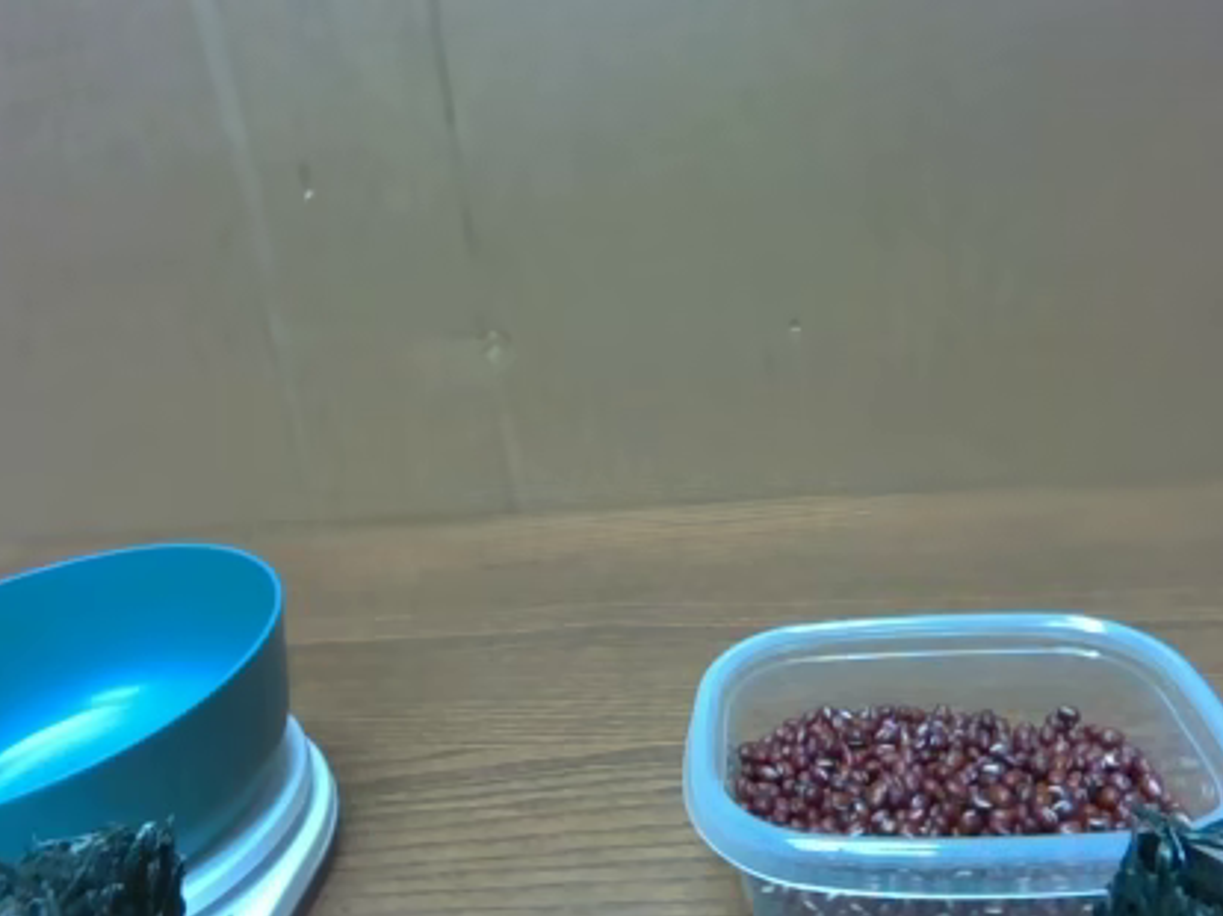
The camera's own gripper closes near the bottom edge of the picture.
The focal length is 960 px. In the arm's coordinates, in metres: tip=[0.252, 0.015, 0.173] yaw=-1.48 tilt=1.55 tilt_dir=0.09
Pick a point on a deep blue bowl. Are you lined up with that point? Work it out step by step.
Deep blue bowl: pixel (10, 725)
Where the gripper would land if it went straight down: below the picture
Error right in the picture ≈ -0.272 m
Error up in the picture ≈ 0.235 m
Picture right, in the arm's axes = (cos(yaw), sin(yaw)) = (cos(-1.48), sin(-1.48)) = (0.091, -0.996)
Picture up, in the arm's axes = (-sin(yaw), cos(yaw)) = (0.996, 0.091)
Move = error right * picture right + error up * picture up = -0.272 * (0.091, -0.996) + 0.235 * (0.996, 0.091) = (0.209, 0.292) m
Goal = tip + move = (0.252, 0.015) + (0.209, 0.292) = (0.461, 0.307) m
Distance to move = sqrt(0.209^2 + 0.292^2) = 0.359 m
Lined up (within 0.02 m)? 0.359 >= 0.02, so no
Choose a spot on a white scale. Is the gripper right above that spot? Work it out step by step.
White scale: pixel (261, 858)
Where the gripper would land if it went straight down: below the picture
Error right in the picture ≈ -0.154 m
Error up in the picture ≈ 0.177 m
Picture right, in the arm's axes = (cos(yaw), sin(yaw)) = (cos(-1.48), sin(-1.48)) = (0.091, -0.996)
Picture up, in the arm's axes = (-sin(yaw), cos(yaw)) = (0.996, 0.091)
Move = error right * picture right + error up * picture up = -0.154 * (0.091, -0.996) + 0.177 * (0.996, 0.091) = (0.162, 0.169) m
Goal = tip + move = (0.252, 0.015) + (0.162, 0.169) = (0.414, 0.184) m
Distance to move = sqrt(0.162^2 + 0.169^2) = 0.234 m
Lined up (within 0.02 m)? 0.234 >= 0.02, so no
